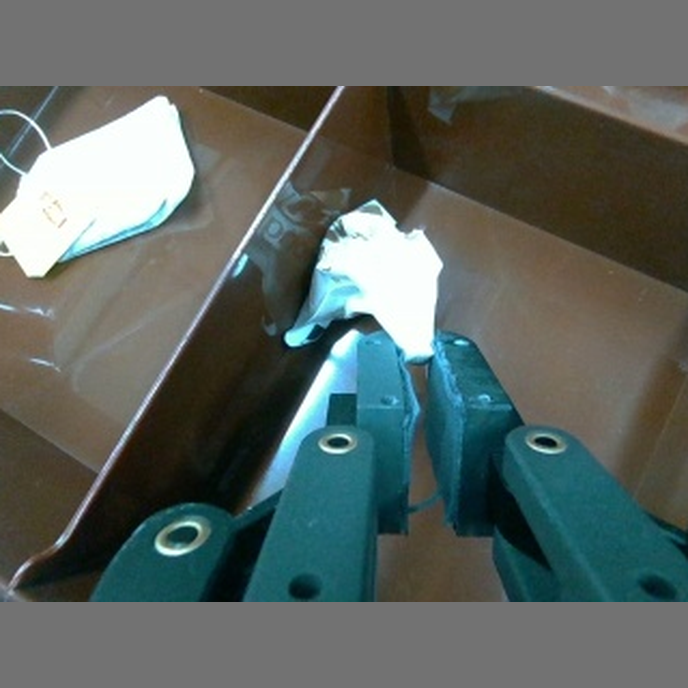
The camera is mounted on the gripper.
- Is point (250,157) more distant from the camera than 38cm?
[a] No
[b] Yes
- a
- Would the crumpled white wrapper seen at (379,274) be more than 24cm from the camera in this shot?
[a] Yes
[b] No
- b
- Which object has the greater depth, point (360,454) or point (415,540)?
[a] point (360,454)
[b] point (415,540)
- b
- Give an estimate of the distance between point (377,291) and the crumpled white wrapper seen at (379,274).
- 0.4cm
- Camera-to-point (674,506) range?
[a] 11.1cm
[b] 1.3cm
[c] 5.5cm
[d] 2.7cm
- a
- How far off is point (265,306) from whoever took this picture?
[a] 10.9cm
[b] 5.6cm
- a
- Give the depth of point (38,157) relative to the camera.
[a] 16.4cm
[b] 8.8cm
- a
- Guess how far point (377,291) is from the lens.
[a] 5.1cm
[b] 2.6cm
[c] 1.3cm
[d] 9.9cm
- d
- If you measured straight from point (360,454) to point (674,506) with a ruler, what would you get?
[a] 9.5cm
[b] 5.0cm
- a
